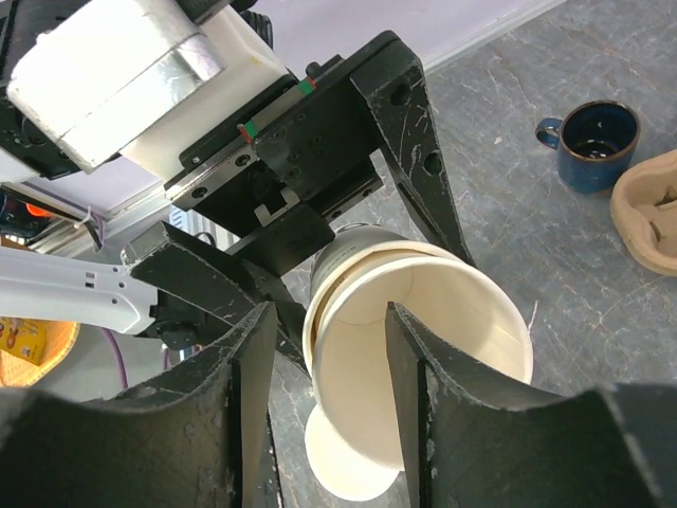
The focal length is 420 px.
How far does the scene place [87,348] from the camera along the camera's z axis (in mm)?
682

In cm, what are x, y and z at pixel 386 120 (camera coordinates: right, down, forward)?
(1.7, -4.6, 14.0)

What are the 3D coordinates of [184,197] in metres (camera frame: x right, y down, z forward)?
(-0.056, -0.021, 0.153)

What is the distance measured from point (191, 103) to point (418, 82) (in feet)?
0.24

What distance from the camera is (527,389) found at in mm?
74

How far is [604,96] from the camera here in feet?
1.52

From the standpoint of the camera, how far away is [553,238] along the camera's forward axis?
1.431 ft

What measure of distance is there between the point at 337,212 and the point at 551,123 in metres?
0.31

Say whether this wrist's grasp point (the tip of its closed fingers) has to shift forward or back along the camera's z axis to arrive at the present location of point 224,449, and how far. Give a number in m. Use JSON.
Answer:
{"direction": "back", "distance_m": 0.072}

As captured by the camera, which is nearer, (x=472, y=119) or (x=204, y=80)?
(x=204, y=80)

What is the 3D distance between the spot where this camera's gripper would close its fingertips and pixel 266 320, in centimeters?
2.9

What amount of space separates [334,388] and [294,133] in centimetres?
9.7

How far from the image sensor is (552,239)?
436 mm

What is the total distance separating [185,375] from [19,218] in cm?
87.8

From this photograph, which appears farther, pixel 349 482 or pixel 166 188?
pixel 349 482

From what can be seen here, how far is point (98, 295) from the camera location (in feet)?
1.28

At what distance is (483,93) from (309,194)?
44.5 cm

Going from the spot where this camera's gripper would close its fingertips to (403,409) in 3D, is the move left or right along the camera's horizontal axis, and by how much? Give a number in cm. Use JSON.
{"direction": "right", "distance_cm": 2.0}

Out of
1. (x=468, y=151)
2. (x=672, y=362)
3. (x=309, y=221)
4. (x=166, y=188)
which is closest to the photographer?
(x=166, y=188)

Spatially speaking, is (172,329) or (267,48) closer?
(267,48)

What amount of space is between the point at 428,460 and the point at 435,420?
0.01 meters

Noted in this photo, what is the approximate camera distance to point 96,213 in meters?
0.77

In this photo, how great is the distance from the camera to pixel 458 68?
1.840ft

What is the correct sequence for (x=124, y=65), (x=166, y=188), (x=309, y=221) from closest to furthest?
(x=124, y=65) < (x=166, y=188) < (x=309, y=221)

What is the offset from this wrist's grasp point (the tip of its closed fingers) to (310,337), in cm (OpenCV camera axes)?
(-0.8, 1.1, 1.2)

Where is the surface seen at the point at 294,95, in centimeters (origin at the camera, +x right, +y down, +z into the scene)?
(-1.4, -5.4, 13.9)

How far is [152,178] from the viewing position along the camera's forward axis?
736mm
